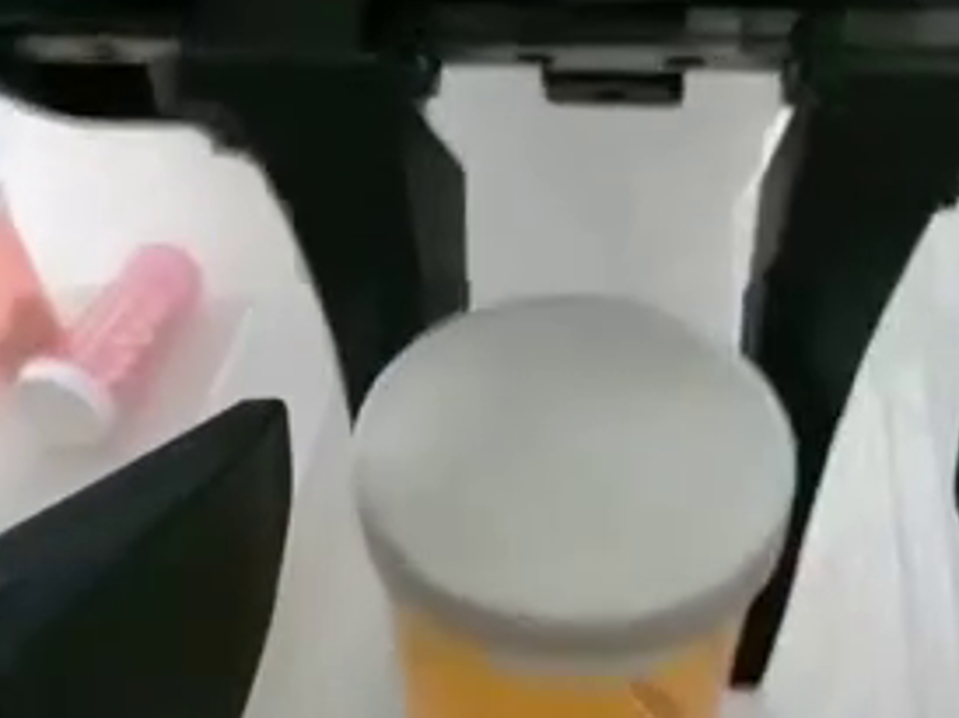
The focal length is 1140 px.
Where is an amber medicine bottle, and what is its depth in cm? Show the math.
Position in the image: (568, 660)
Opposite edges: (383, 583), (764, 583)
Span in the image = 764 − 383 = 381 px
Real span ≈ 3.5 cm
Distance = focal length × real span / span in the image = 1140 × 3.5 / 381 = 10.5 cm
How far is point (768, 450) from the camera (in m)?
0.11
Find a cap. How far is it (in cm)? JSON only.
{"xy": [575, 485], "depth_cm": 10.8}
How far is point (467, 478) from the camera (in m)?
0.11
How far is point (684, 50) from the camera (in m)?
0.14
